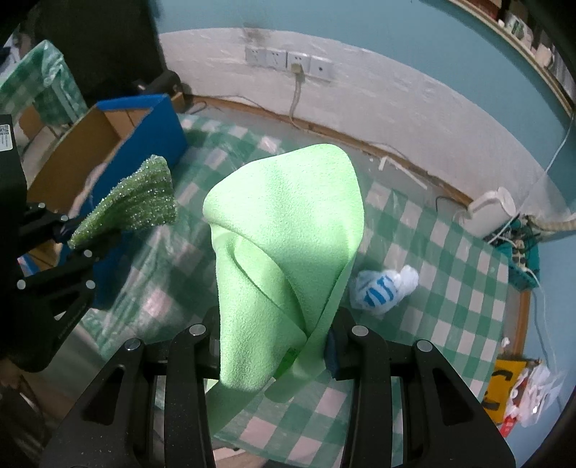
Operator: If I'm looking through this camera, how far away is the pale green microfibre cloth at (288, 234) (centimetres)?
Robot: ~8.1 cm
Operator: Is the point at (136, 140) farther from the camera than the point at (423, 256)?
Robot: nope
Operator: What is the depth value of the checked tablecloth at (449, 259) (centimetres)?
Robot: ~26.9 cm
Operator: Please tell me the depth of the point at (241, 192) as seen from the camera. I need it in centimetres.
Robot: ~8.2 cm
